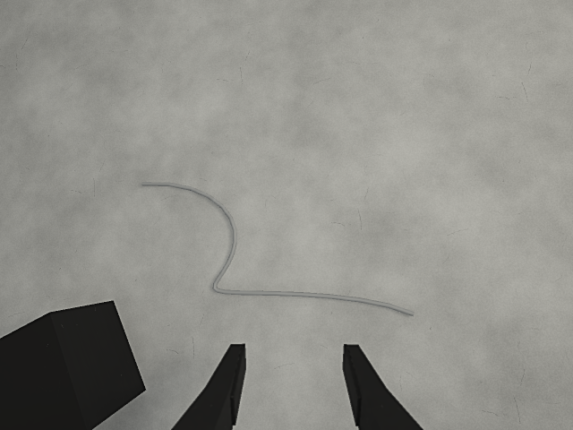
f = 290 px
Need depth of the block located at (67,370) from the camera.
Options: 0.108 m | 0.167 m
0.167 m

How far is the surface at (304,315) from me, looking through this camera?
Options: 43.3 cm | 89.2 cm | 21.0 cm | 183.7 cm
21.0 cm

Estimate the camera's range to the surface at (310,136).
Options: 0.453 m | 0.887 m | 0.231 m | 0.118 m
0.231 m

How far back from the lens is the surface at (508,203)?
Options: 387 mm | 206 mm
206 mm

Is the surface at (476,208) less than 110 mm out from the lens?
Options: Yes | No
No

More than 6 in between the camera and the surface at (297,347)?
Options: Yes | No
Yes

